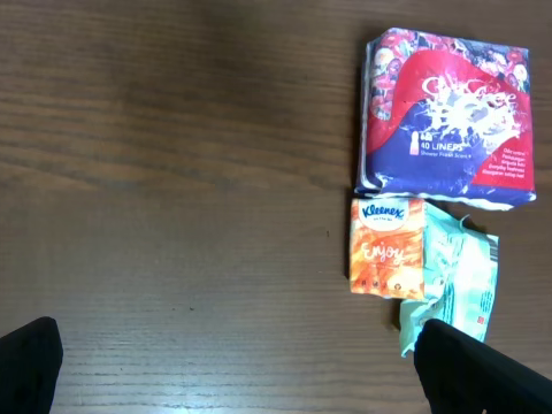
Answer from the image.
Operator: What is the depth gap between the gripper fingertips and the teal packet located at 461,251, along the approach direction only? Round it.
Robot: 17 cm from the fingertips.
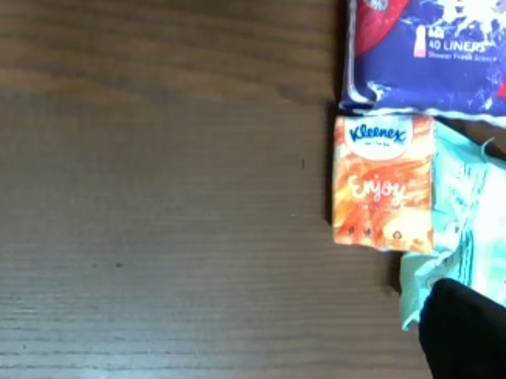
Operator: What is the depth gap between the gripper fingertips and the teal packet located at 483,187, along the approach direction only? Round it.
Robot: 17 cm from the fingertips.
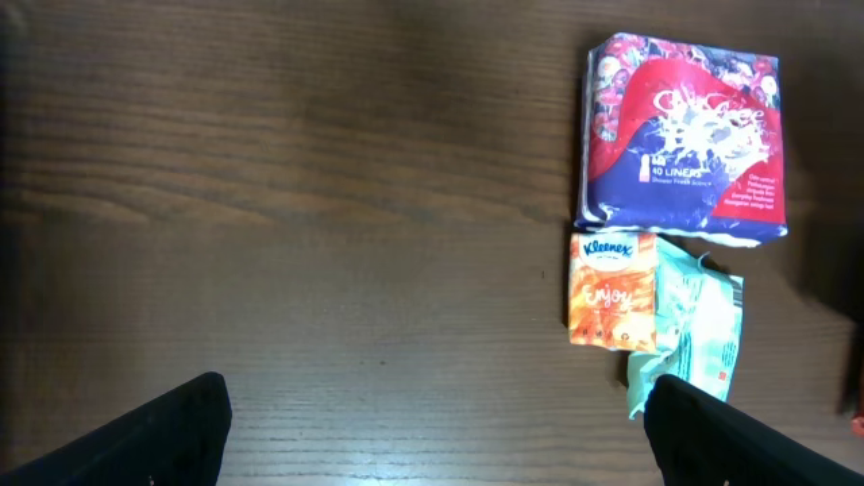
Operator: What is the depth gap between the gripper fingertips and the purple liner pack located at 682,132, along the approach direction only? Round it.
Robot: 20 cm from the fingertips.
